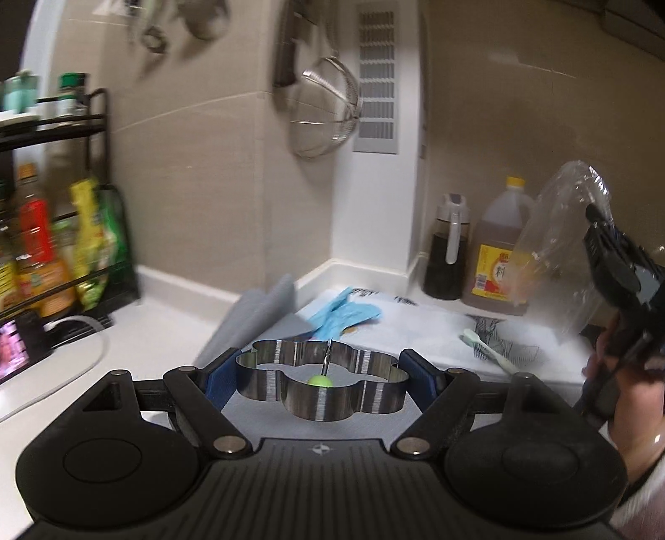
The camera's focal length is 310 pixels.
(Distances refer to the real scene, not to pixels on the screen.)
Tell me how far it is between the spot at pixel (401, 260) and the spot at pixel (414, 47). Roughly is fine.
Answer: 0.39 metres
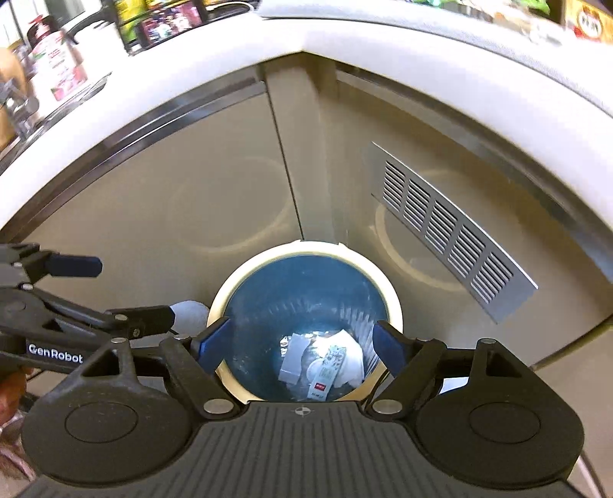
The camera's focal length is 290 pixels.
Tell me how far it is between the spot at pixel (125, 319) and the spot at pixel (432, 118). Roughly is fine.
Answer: 0.26 metres
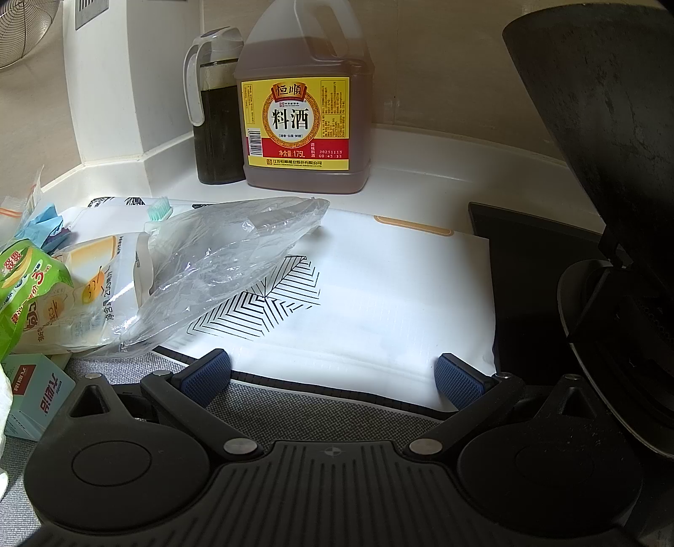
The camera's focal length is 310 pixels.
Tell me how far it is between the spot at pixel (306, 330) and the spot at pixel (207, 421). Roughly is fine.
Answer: 0.09 metres
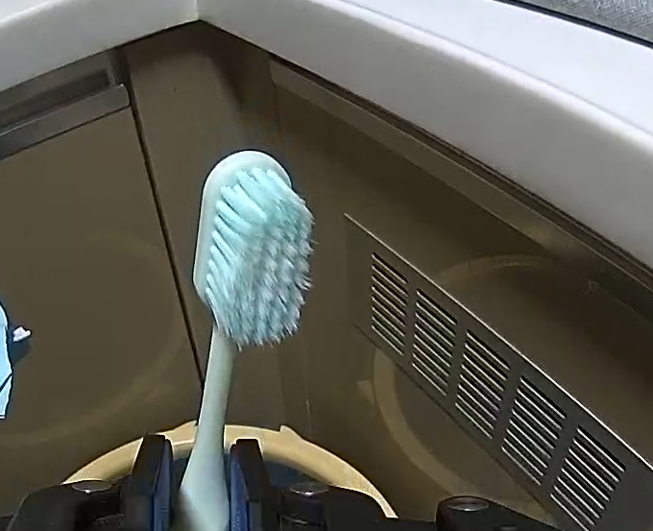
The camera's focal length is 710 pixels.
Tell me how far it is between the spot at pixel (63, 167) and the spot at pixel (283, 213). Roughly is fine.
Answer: 0.33 metres
